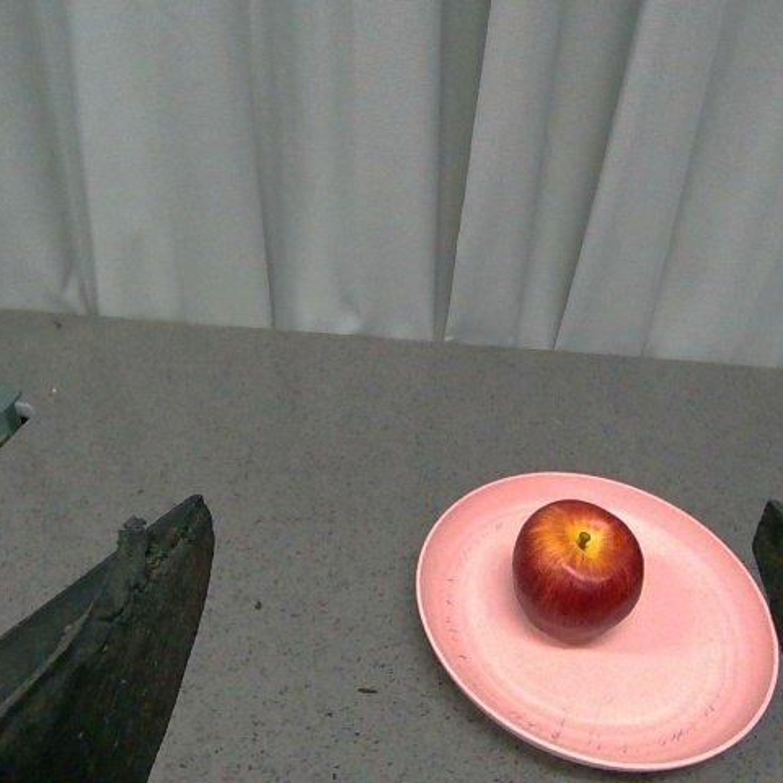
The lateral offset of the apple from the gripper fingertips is 8 centimetres to the right.
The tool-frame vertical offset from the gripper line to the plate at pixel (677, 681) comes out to 27 centimetres down.
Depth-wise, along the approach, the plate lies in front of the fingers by 17 centimetres.
